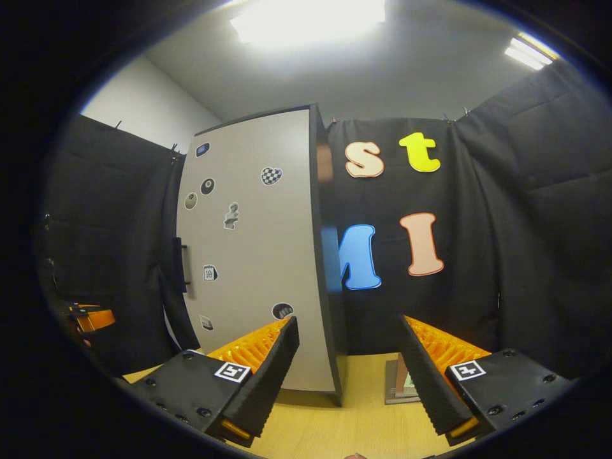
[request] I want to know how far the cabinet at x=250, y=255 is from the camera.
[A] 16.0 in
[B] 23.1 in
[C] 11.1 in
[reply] [A] 16.0 in
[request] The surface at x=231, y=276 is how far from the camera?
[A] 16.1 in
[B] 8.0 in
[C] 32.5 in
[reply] [A] 16.1 in
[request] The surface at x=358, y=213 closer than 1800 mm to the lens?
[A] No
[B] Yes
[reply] [B] Yes
